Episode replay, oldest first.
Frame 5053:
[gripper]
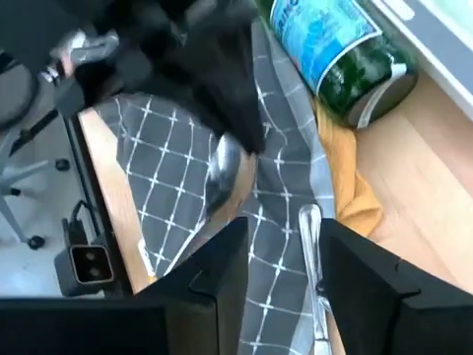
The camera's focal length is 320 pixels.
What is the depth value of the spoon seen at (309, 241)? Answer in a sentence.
The z-distance from the camera to the spoon seen at (309, 241) is 27.6 cm.
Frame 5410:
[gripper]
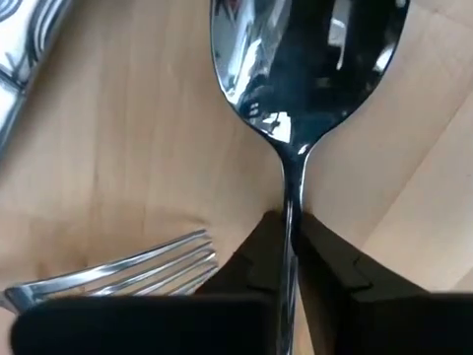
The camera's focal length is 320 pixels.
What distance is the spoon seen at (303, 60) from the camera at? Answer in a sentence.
The scene depth at the spoon seen at (303, 60) is 7.4 cm.
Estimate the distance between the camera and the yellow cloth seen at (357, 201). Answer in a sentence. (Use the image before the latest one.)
The camera sees the yellow cloth seen at (357, 201) at a depth of 26.5 cm.
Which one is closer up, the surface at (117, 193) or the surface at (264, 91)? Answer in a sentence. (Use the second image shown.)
Comparing the surface at (117, 193) with the surface at (264, 91), the nearer to the camera is the surface at (264, 91).
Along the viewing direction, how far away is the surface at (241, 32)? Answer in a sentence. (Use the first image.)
The range from the camera to the surface at (241, 32) is 17.1 cm.
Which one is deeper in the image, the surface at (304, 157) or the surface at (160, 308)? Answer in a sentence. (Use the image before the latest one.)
Checking the surface at (160, 308) against the surface at (304, 157), the farther from the camera turns out to be the surface at (304, 157).
